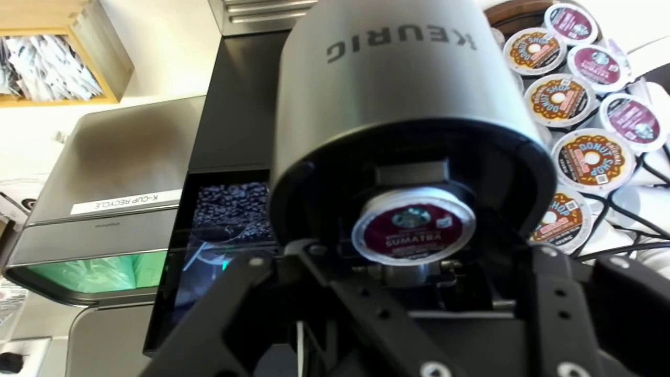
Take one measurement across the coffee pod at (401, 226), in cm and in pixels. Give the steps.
Real span ≈ 5.0 cm
Edges: (351, 231), (475, 221)
Span in pixels = sqrt((475 - 351)^2 + (231 - 221)^2) = 124 px
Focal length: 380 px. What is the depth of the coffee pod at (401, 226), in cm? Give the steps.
Distance = focal length * real span / span in pixels = 380 * 5.0 / 124 = 15.3 cm
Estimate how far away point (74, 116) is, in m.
0.501
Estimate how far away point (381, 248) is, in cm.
16.6
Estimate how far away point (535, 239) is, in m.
0.275
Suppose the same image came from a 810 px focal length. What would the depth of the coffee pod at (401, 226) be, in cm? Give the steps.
Distance = focal length * real span / span in pixels = 810 * 5.0 / 124 = 32.7 cm
